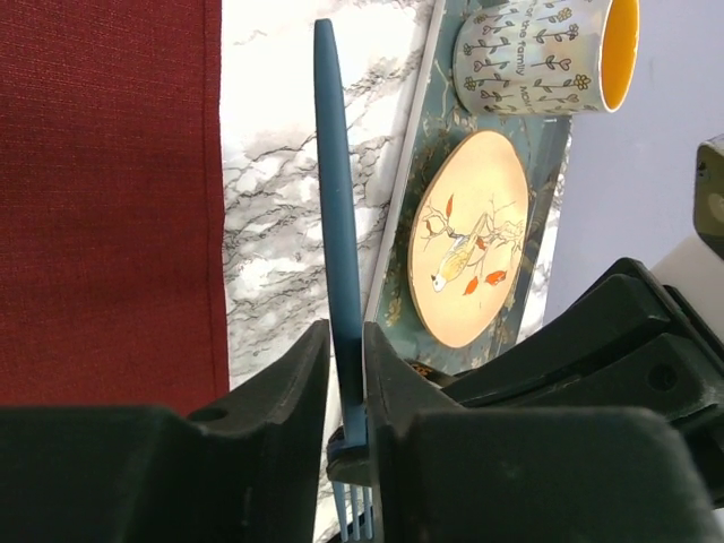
Prompt: how far away is the point at (311, 264) from the camera in this shot
Response: approx. 31.4 cm

Prompt: Please compute the straight-line distance between the point at (690, 249) and the point at (311, 264).
Response: approx. 22.0 cm

Prompt: Is the point at (471, 139) located more distant from the camera compared to the point at (527, 361)?
Response: yes

Prompt: Is the point at (302, 106) at a shallower depth than the point at (493, 316)?
Response: yes

Prompt: Is the point at (387, 284) or the point at (690, 249) the nearer one?
Response: the point at (690, 249)

Prompt: How distant is the point at (493, 316) from the point at (387, 284)?
Response: approx. 16.6 cm

